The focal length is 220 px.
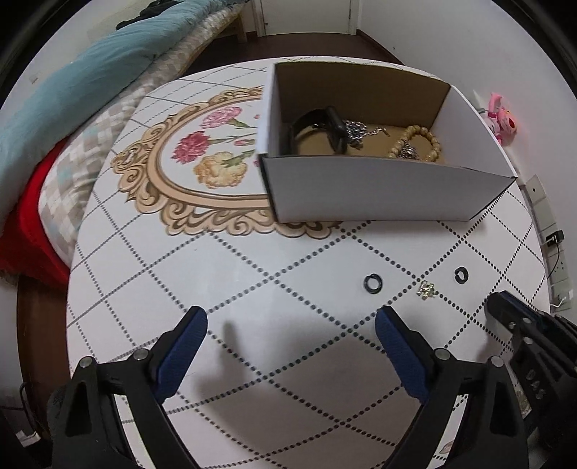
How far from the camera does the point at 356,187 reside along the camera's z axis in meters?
0.119

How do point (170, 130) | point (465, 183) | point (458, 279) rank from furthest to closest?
point (170, 130)
point (458, 279)
point (465, 183)

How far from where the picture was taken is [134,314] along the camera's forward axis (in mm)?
143

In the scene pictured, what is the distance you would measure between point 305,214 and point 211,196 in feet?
0.275

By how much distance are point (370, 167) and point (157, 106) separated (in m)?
0.339

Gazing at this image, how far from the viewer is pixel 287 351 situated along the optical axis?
131 mm

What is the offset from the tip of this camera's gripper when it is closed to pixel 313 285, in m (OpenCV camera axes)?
(0.016, -0.007, 0.015)

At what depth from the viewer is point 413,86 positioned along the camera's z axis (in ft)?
0.476

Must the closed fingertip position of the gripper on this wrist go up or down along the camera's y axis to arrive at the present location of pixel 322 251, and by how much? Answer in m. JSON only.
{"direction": "up", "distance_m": 0.030}

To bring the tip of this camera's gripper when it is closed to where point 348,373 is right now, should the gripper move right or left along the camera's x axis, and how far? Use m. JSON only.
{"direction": "right", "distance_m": 0.038}

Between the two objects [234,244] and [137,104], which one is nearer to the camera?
[234,244]

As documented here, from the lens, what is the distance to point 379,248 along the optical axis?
0.498ft

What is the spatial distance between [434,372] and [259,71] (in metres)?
0.380

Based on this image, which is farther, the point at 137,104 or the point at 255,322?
the point at 137,104

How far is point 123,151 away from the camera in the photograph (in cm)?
21.6

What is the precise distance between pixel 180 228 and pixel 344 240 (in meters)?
0.131

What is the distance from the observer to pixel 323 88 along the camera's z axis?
0.161 meters

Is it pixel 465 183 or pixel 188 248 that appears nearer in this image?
pixel 465 183

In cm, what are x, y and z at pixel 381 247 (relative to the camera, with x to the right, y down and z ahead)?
(6.7, 0.2, 15.2)

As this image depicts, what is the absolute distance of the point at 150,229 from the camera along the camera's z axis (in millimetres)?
169

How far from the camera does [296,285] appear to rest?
14.6 cm

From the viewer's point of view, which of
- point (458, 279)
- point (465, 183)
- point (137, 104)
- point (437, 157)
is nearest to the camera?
point (465, 183)

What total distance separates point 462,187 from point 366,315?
0.354 feet

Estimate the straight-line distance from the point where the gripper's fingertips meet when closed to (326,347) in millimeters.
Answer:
39

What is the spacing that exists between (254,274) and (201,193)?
0.088 meters

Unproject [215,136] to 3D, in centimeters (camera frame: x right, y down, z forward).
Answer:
(-7.9, -11.4, 20.4)

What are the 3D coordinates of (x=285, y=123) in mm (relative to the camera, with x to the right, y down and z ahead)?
(-4, -120, 196)
